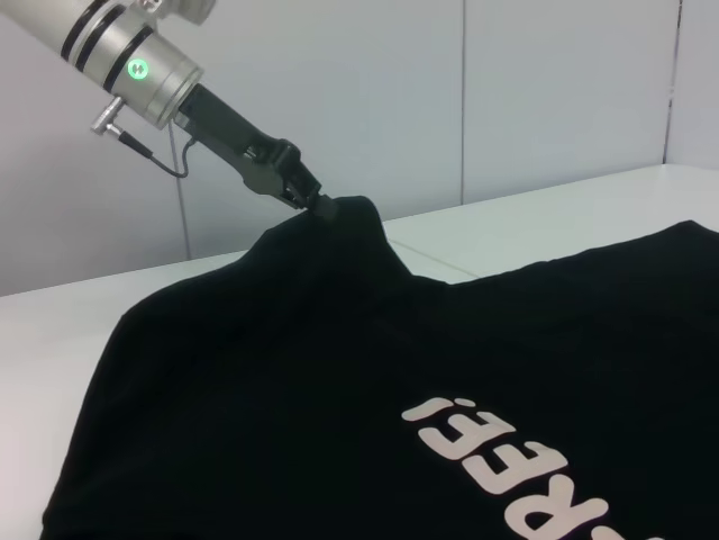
Give a pixel on the pale panelled wall, and its distance along the optical axis in meters.
Answer:
(540, 90), 1.00 m
